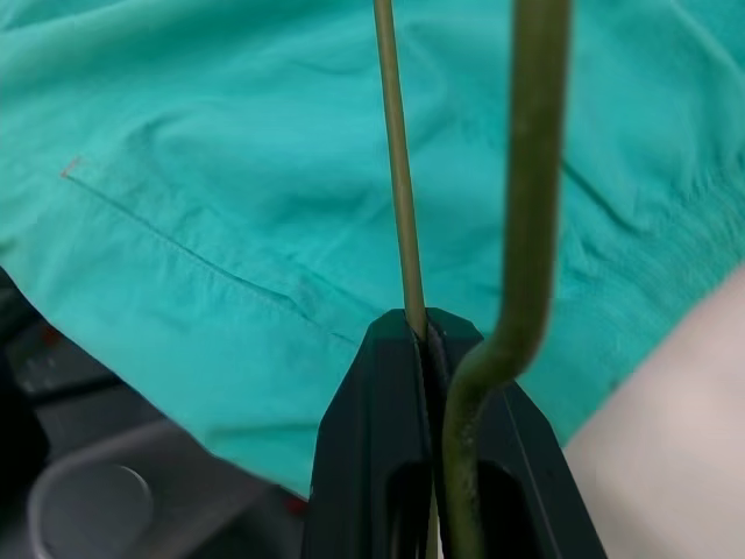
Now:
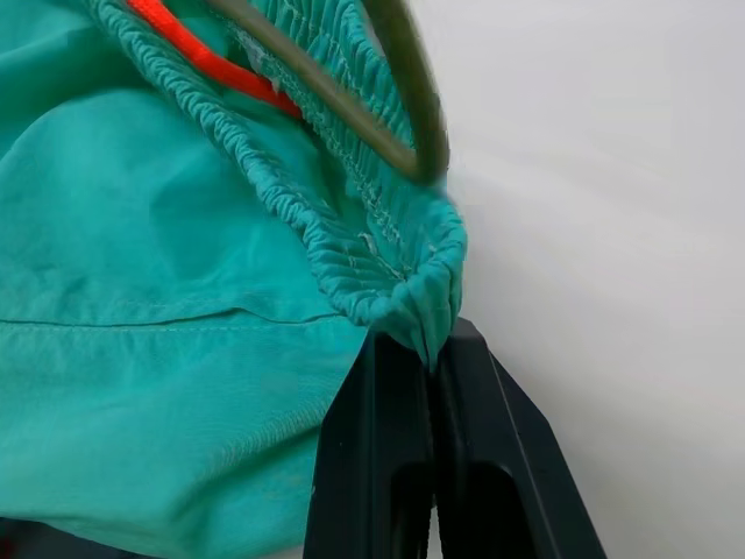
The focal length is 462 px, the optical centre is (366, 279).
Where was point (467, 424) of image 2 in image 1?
on the gripper
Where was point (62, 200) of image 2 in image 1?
[208, 121]
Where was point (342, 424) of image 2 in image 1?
on the gripper
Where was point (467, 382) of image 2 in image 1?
on the gripper
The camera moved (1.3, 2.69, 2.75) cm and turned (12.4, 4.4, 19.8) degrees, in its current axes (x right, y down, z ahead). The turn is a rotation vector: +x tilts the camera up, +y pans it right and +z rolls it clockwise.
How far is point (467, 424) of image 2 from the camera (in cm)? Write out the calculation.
Same point in image 1: it moves with the camera, so can't triangulate
Estimated depth ≈ 6.2 cm
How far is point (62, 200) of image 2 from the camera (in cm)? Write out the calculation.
Same point in image 1: (208, 121)
Lens distortion: small
Without the rotation = (208, 121) rotated by (-12.4, -4.4, -19.8) degrees = (147, 289)
Parallax in y = 289 − 200 = 89 px
Pixels from centre = 289 − 279 = 10 px
Depth = (focal length × move down − pixels from centre × move ahead) / parallax = (462 × 2.69 − 10 × 2.75) / 89 = (1242.78 − 27.5) / 89 = 1215.28 / 89 = 13.7 cm
